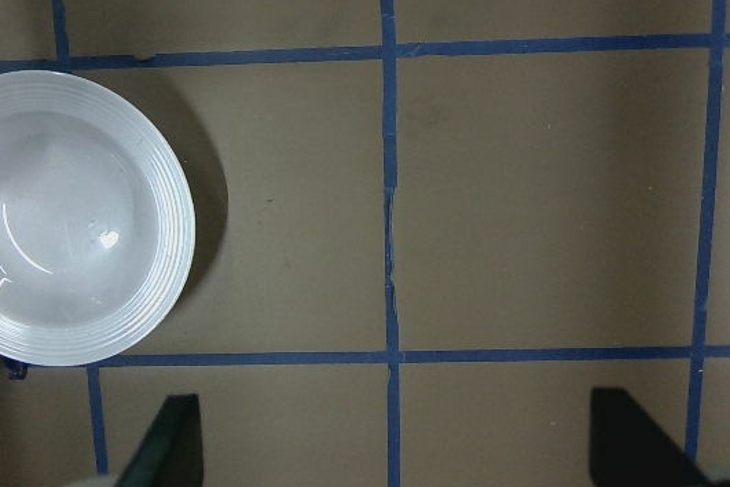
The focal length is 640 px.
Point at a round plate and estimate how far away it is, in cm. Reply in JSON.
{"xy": [58, 263], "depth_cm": 49.8}
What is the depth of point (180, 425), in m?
0.130
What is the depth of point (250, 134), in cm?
48.4
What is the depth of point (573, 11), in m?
0.462
